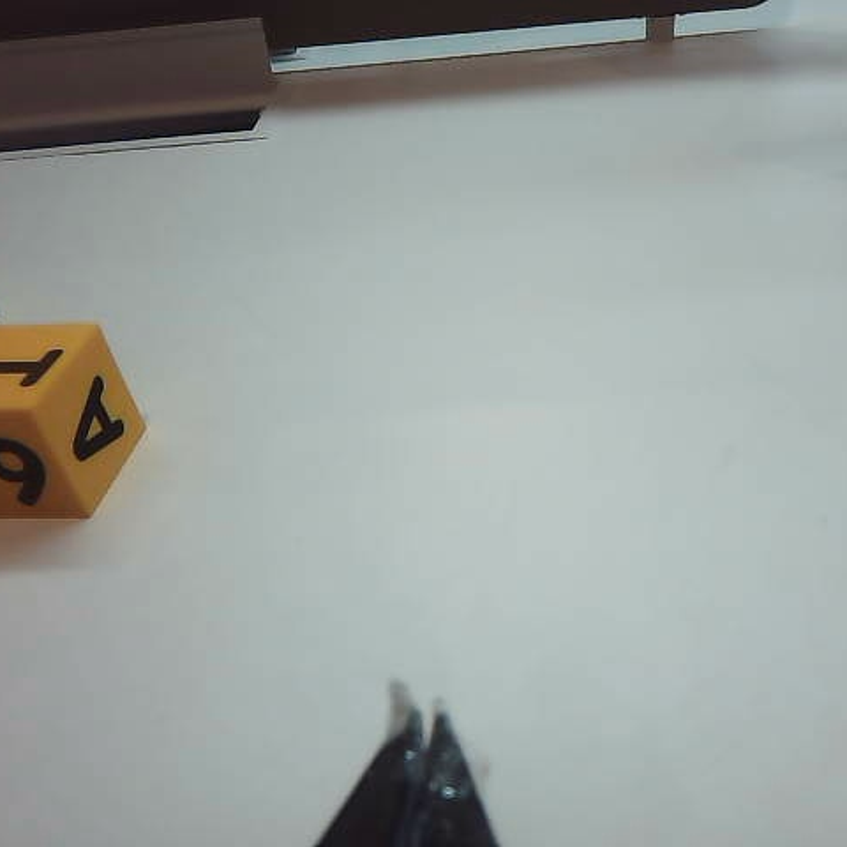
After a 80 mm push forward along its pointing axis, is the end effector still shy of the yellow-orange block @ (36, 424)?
yes
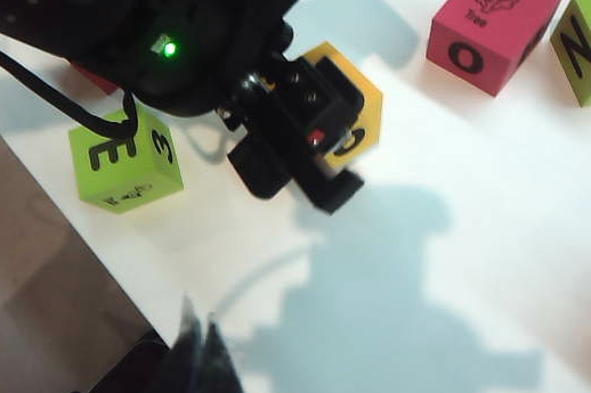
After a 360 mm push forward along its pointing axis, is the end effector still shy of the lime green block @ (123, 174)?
no
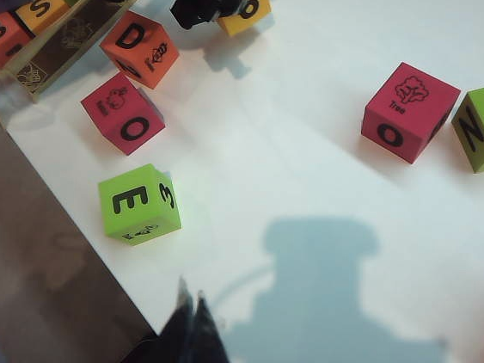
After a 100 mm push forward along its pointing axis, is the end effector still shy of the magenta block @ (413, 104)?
yes
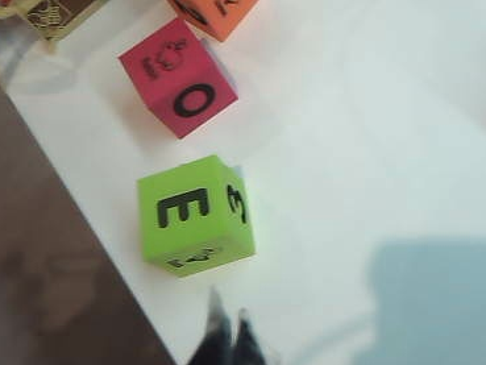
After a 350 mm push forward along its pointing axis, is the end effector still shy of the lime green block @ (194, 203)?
no
